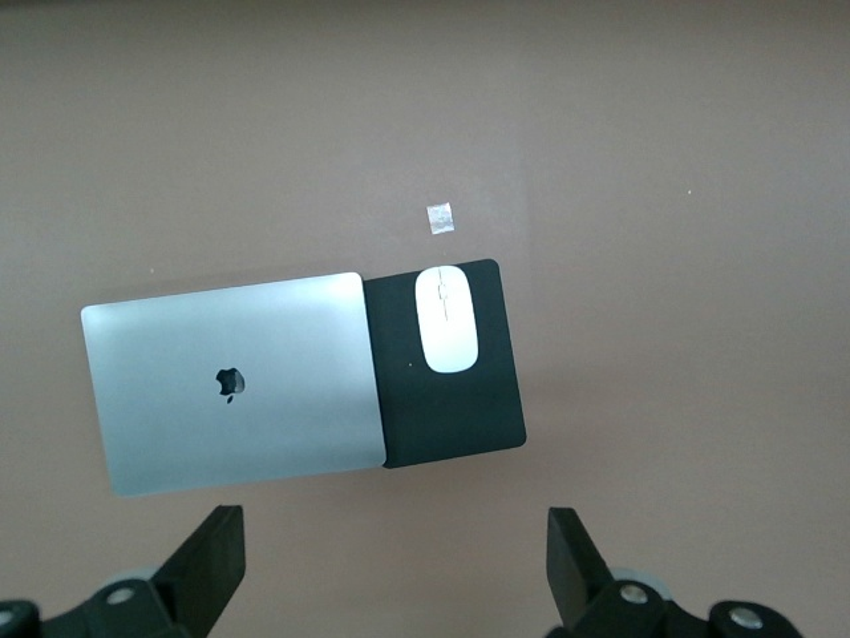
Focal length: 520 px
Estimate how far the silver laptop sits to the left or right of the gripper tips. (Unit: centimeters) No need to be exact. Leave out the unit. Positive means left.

+19

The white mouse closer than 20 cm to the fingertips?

No

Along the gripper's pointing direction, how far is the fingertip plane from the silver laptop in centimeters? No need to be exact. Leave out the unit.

38

